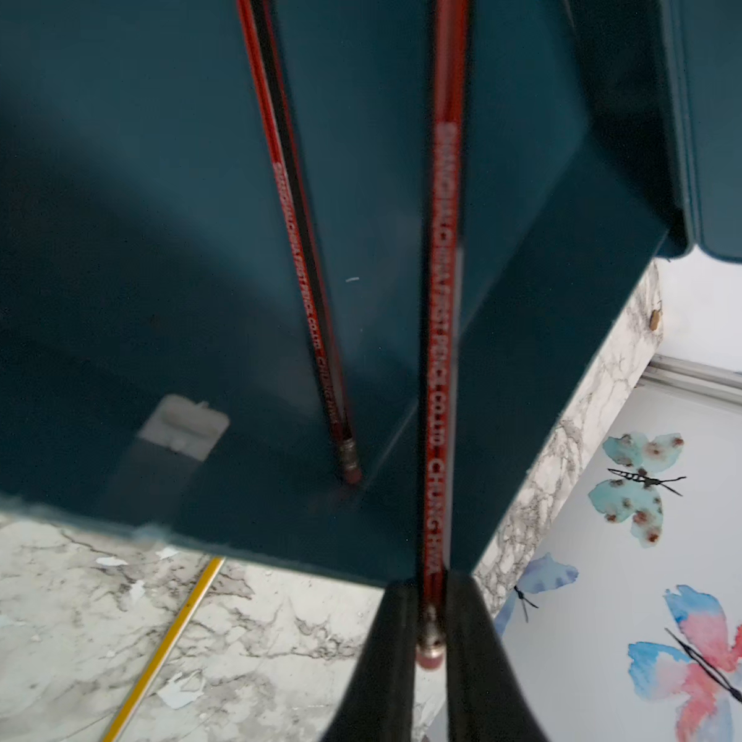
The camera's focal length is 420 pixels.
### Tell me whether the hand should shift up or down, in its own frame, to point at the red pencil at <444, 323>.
up

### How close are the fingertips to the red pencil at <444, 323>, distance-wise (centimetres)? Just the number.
6.2

